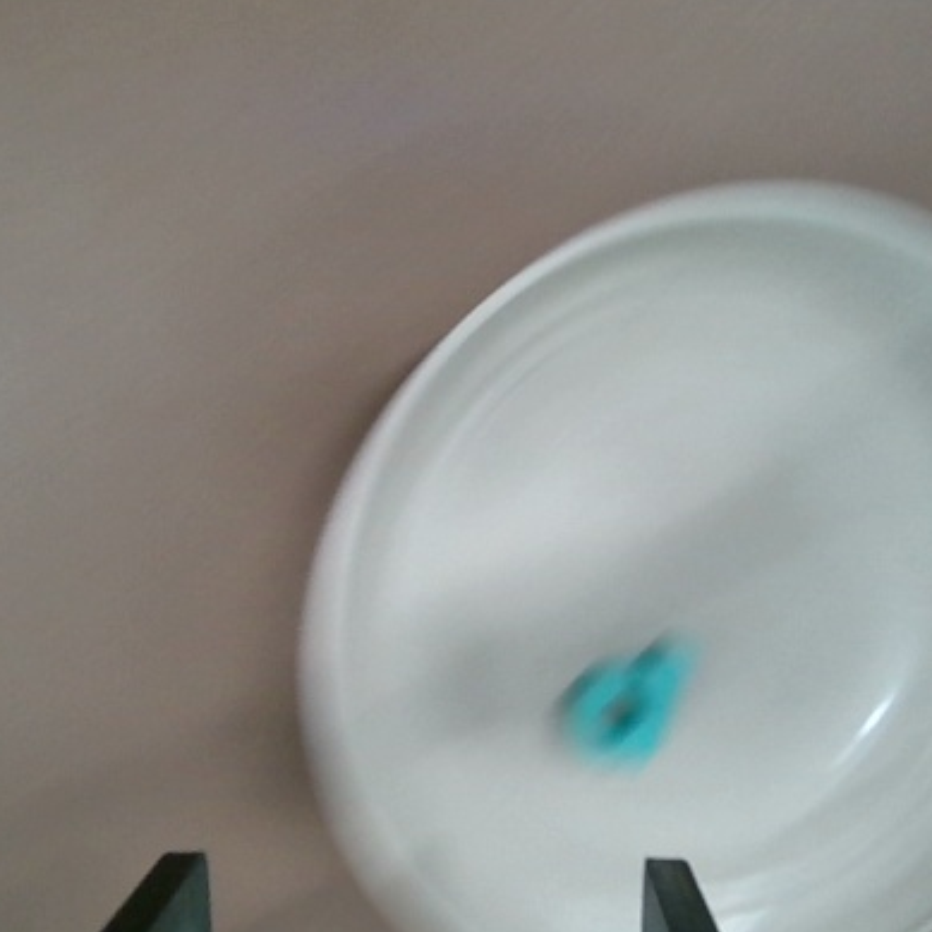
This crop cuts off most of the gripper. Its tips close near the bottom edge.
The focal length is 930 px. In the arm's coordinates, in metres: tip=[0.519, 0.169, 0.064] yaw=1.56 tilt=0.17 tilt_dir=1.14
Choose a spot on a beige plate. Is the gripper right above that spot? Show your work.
Beige plate: pixel (727, 410)
Spot straight below the gripper: (408, 775)
Offset right in the picture ≈ 0.080 m
Offset up in the picture ≈ 0.081 m
Picture right, in the arm's axes = (cos(yaw), sin(yaw)) = (cos(1.56), sin(1.56)) = (0.011, 1.000)
Picture up, in the arm's axes = (-sin(yaw), cos(yaw)) = (-1.000, 0.011)
Move = offset right × picture right + offset up × picture up = 0.080 × (0.011, 1.000) + 0.081 × (-1.000, 0.011) = (-0.080, 0.081) m
Goal = tip + move = (0.519, 0.169) + (-0.080, 0.081) = (0.439, 0.250) m
Distance to move = √((-0.080)² + 0.081²) = 0.114 m
Lined up (within 0.02 m)? 0.114 ≥ 0.02, so no
